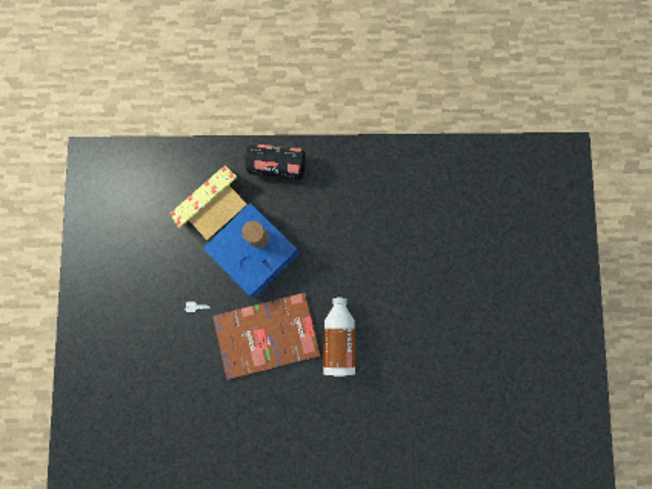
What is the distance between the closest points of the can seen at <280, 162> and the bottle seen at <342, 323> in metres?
approx. 0.275 m
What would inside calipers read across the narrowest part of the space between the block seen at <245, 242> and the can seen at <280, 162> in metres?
approx. 0.072 m
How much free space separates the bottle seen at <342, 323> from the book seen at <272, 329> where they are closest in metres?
approx. 0.015 m
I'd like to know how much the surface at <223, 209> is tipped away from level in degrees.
approx. 1°
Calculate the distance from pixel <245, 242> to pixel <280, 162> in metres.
approx. 0.188 m
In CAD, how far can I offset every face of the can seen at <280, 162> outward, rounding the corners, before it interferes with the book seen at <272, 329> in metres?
approx. 0.251 m
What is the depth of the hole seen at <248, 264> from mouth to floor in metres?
approx. 0.004 m
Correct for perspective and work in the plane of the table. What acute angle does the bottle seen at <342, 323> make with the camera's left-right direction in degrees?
approx. 90°
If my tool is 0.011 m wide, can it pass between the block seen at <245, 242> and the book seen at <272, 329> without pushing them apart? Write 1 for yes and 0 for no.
1
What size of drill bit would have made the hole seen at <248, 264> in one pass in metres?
approx. 0.034 m
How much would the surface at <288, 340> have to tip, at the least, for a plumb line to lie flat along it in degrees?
approx. 90°
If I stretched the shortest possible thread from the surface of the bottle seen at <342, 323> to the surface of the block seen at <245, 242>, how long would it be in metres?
approx. 0.126 m
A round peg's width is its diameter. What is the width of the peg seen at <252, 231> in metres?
approx. 0.043 m
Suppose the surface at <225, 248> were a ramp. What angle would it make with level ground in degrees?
approx. 0°
